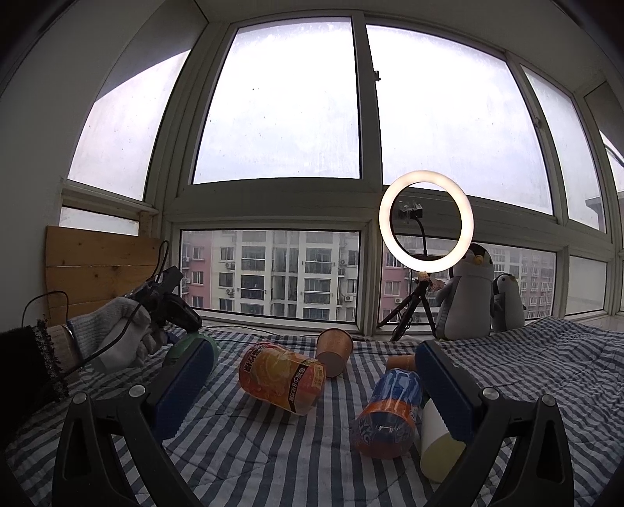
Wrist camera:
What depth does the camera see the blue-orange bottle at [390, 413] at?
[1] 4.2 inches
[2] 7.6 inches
2
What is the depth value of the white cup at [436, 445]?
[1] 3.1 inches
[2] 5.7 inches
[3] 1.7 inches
2
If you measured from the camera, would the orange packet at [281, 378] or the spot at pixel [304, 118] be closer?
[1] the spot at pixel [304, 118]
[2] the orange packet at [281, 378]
2
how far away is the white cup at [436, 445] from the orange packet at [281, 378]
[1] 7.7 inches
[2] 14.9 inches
1
